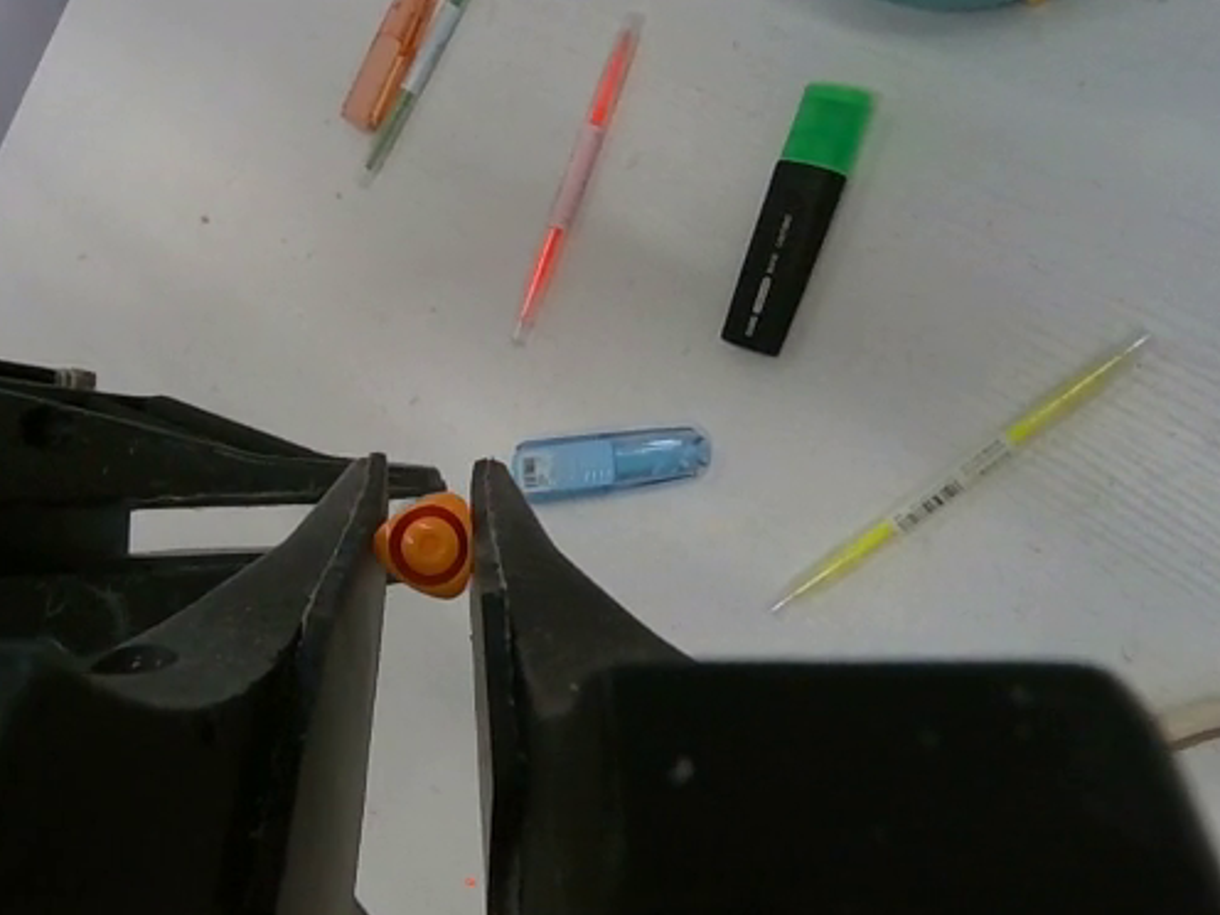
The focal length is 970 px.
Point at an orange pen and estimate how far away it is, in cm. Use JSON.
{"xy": [591, 136], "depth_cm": 43.3}
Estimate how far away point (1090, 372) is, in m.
0.32
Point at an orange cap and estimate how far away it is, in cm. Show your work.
Position in the image: (429, 542)
Endpoints: (423, 500), (423, 591)
Apparent span = 591 - 500 = 91 px
Actual span ~ 1.1 cm
Depth = focal length * actual span / apparent span = 970 * 1.1 / 91 = 11.7 cm
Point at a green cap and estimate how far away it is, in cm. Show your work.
Position in the image: (832, 121)
Endpoints: (816, 167), (843, 87)
Apparent span = sqrt((843 - 816)**2 + (167 - 87)**2) = 84 px
Actual span ~ 3.2 cm
Depth = focal length * actual span / apparent span = 970 * 3.2 / 84 = 37.0 cm
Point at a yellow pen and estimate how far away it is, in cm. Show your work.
Position in the image: (1051, 407)
Endpoints: (776, 611), (1149, 338)
Apparent span = sqrt((1149 - 776)**2 + (611 - 338)**2) = 462 px
Actual span ~ 15.5 cm
Depth = focal length * actual span / apparent span = 970 * 15.5 / 462 = 32.5 cm
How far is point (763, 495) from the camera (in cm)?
37.0
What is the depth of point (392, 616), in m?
0.46
